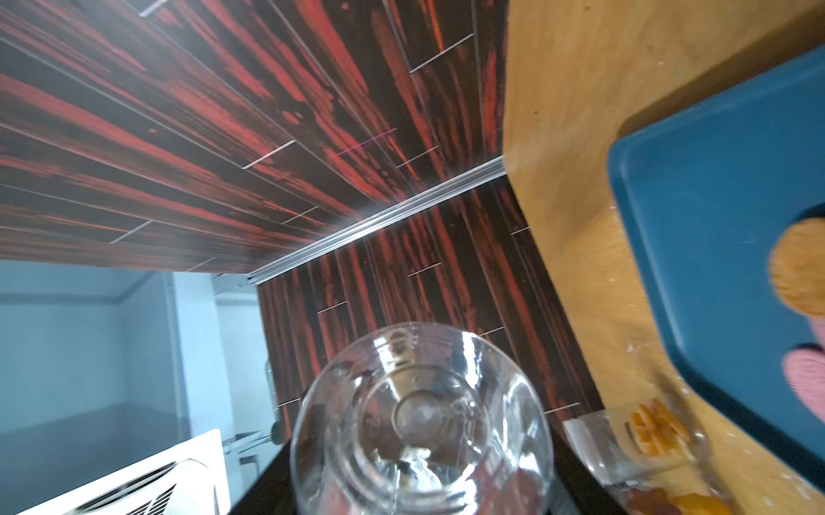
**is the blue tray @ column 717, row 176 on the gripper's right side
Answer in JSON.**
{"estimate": true}

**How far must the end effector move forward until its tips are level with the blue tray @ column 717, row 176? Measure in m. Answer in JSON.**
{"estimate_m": 0.111}

